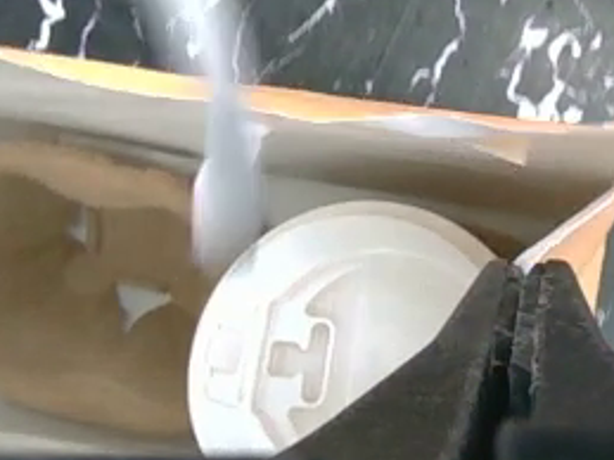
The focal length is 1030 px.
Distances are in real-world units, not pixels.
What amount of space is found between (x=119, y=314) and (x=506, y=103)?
0.162 meters

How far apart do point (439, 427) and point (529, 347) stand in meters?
0.023

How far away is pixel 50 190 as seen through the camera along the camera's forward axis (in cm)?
37.8

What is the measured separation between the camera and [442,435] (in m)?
0.085

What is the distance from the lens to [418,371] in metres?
0.101

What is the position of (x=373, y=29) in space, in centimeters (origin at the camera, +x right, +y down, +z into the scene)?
(2.6, -7.8, 40.2)

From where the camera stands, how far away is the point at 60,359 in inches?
15.31

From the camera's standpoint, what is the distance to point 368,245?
0.230 metres

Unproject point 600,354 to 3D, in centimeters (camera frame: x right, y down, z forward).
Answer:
(3.0, 1.3, 10.3)

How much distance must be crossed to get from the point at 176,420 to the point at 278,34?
5.81 inches

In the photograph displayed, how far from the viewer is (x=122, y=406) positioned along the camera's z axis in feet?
1.253

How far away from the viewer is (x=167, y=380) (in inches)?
15.13

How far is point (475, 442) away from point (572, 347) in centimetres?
2.7

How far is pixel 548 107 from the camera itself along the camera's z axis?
0.389 m

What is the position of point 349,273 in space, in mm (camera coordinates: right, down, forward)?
(10, 9, 231)

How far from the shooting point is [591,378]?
0.096 metres
